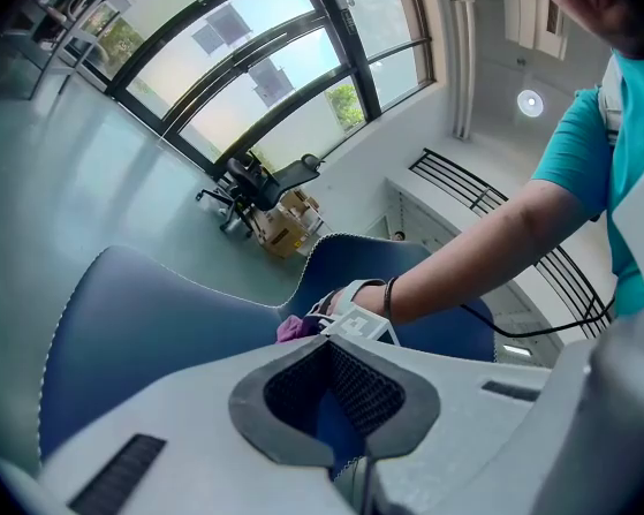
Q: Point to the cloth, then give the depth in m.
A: (293,328), 0.35 meters
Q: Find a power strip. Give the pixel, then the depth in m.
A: not found
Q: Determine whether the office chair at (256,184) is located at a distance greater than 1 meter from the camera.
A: yes
